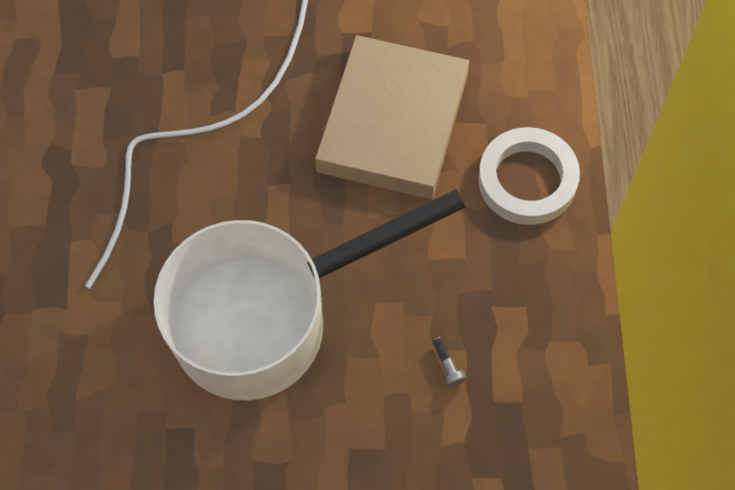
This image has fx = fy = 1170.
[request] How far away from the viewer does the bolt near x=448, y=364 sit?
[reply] It's 124 centimetres away.
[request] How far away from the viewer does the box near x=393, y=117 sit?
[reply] It's 134 centimetres away.
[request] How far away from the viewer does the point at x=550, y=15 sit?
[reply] It's 144 centimetres away.
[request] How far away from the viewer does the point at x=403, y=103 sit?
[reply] It's 135 centimetres away.
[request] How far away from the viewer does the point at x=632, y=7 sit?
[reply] It's 256 centimetres away.
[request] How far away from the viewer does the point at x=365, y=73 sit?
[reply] It's 137 centimetres away.
